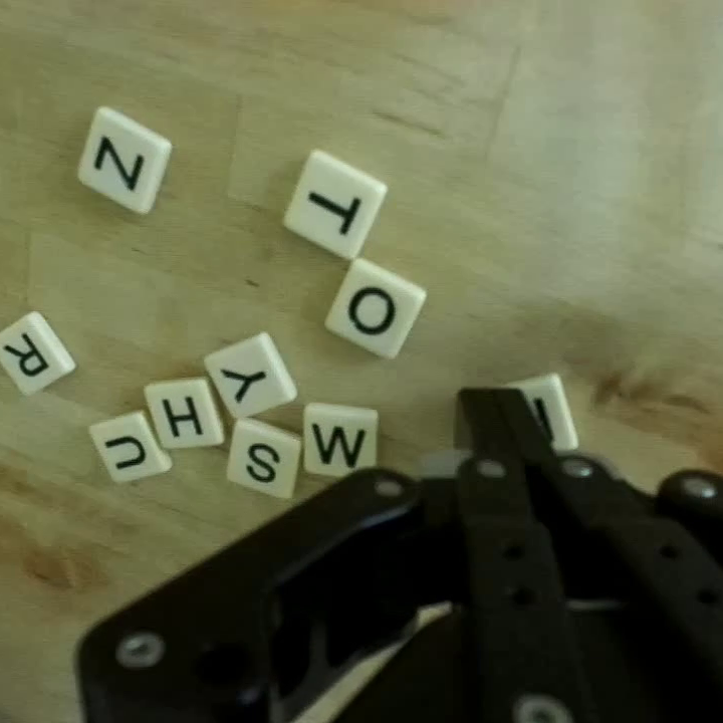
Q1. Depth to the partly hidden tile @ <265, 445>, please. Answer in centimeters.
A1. 19.2 centimeters, roughly.

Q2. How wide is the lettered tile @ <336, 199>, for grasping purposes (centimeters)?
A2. Just about 1.9 centimeters.

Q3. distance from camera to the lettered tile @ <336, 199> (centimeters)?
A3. Roughly 16.3 centimeters.

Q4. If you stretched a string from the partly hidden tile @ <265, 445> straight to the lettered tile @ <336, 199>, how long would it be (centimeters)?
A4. Looks like 6.7 centimeters.

